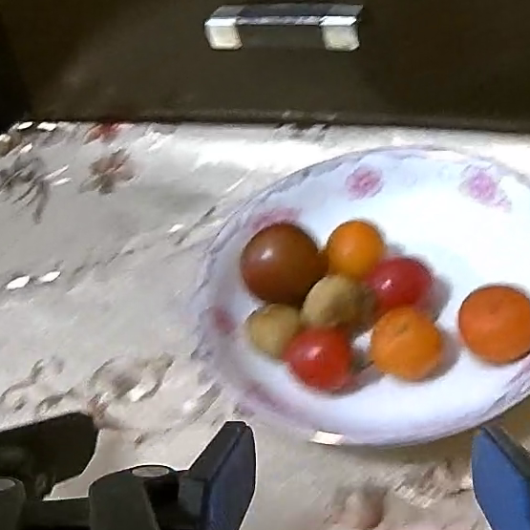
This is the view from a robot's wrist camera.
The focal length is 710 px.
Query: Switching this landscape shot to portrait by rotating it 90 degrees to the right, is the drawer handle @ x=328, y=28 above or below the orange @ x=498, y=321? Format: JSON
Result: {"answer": "above"}
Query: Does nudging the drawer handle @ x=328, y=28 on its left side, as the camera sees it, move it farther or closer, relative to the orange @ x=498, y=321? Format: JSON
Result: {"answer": "closer"}
